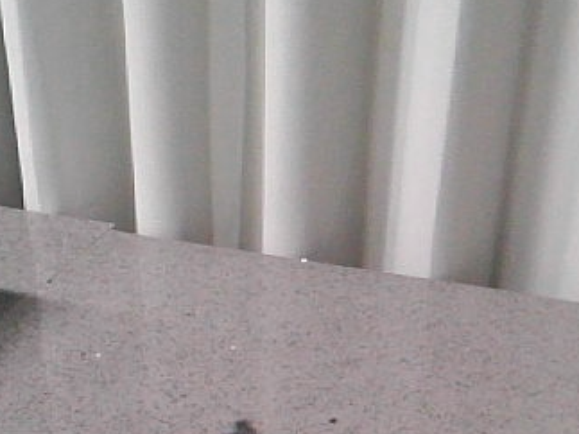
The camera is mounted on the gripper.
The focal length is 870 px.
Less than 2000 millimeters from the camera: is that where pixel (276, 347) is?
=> Yes.
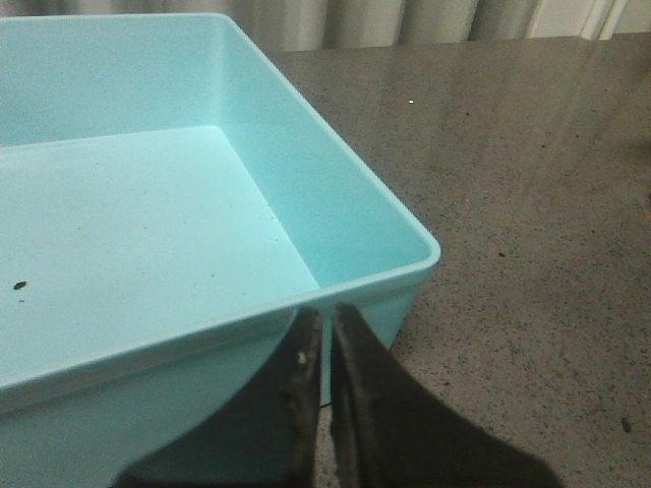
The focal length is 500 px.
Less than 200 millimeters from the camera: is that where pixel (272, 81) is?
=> No.
